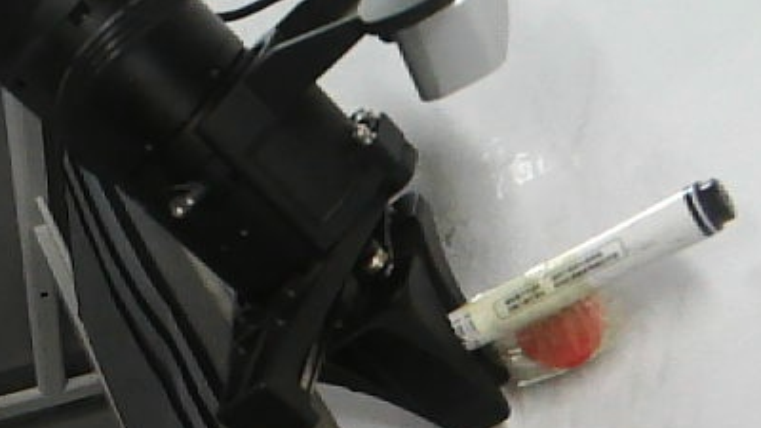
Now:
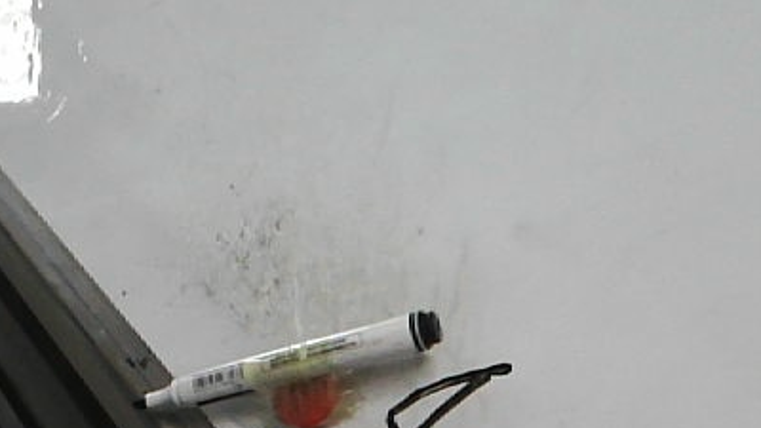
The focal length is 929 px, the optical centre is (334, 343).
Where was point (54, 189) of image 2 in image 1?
hidden
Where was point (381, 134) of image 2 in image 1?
[577, 122]
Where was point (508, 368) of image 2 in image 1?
out of view
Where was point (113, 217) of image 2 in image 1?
hidden
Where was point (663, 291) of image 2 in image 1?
out of view
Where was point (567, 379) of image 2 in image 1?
out of view
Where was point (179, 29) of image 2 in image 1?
out of view
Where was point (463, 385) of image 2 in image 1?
out of view
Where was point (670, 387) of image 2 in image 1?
out of view
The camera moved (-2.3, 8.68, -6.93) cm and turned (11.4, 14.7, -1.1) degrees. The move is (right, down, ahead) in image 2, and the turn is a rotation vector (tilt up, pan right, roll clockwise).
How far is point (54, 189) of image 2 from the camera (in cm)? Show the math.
In image 1: hidden, so can't triangulate
Depth by eye ~ 50.4 cm
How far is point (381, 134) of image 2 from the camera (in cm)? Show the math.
In image 1: (577, 122)
Lens distortion: small
Corrected for the turn = (577, 122) rotated by (-11.4, -14.7, 1.1) degrees = (332, 318)
Parallax in y = 318 - 134 = 184 px
Pixels from centre = 318 - 343 = -25 px
Depth = (focal length * move down - pixels from centre * move ahead) / parallax = (929 * 8.68 - (-25) * (-6.93)) / 184 = (8063.72 - 173.25) / 184 = 7890.47 / 184 = 42.9 cm
